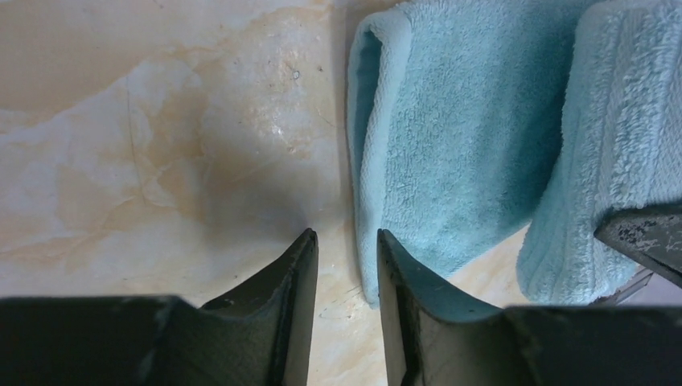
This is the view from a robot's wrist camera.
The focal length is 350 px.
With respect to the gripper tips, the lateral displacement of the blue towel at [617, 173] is 100 mm right.
